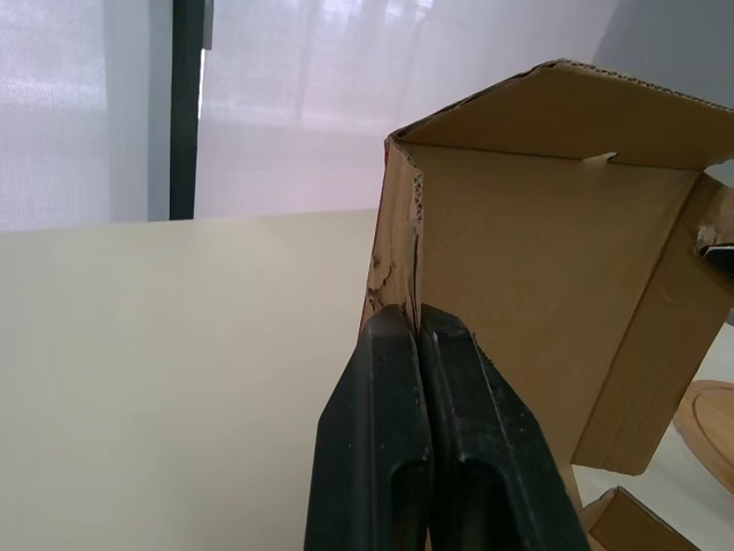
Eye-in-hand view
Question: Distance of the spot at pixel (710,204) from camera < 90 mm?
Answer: No

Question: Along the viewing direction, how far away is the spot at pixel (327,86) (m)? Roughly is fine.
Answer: The spot at pixel (327,86) sits about 0.72 m away.

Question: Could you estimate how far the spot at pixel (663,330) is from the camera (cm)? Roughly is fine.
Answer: Somewhere near 22 cm.

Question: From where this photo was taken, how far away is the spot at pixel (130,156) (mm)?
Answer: It's 613 mm away.

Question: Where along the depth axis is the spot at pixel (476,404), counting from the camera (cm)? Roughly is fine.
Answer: About 6 cm from the camera.

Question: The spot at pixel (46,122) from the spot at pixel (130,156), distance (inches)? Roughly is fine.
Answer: About 4 in, straight-line.

